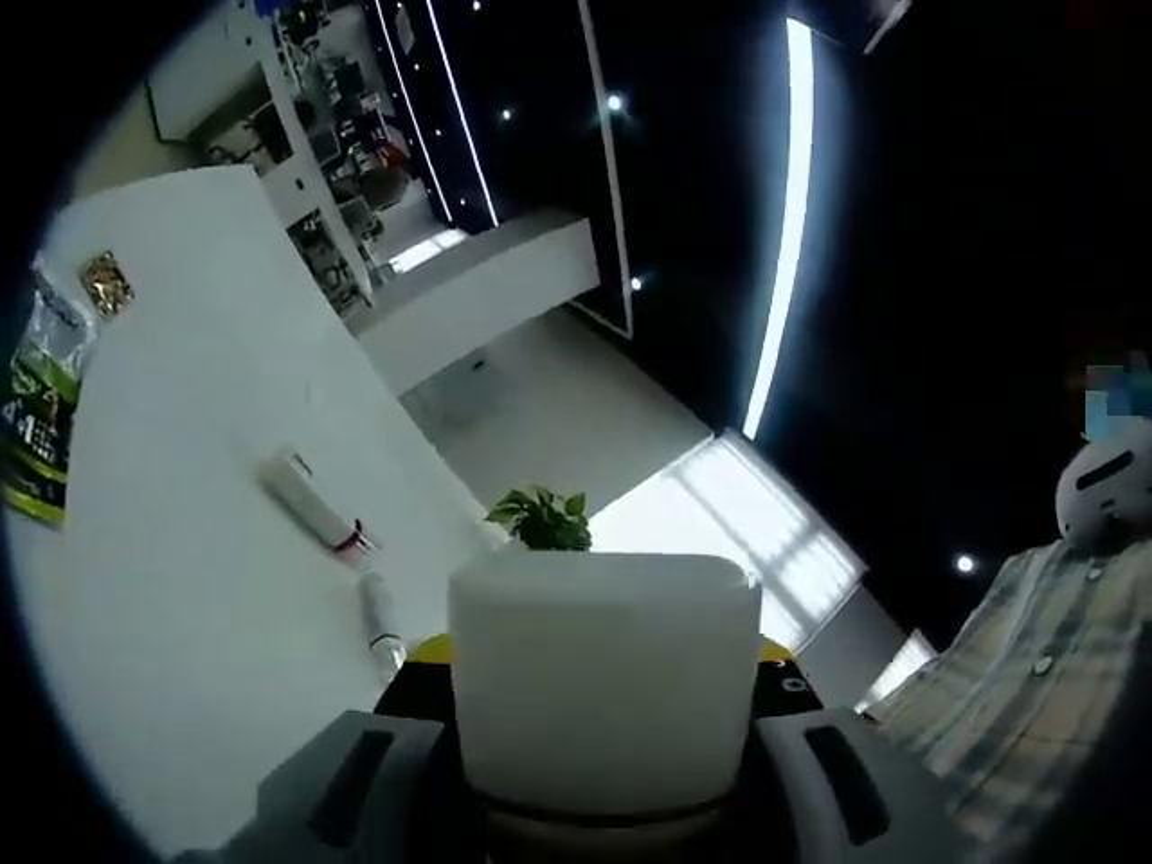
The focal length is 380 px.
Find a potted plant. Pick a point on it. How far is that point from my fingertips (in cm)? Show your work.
Where the fingertips would meet: at (586, 600), depth: about 12.4 cm
Potted plant: at (546, 521), depth: about 119.1 cm
Forward = object depth - fingertip depth = 119.1 - 12.4 = 106.7 cm
Right of the fingertips: about -14.9 cm
Down from the fingertips: about 16.2 cm
Distance = sqrt(forward^2 + right^2 + down^2) = sqrt(106.7^2 + (-14.9)^2 + 16.2^2) = 108.9 cm
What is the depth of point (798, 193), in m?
1.12
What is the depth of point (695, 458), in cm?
297.9
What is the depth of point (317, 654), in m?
0.21
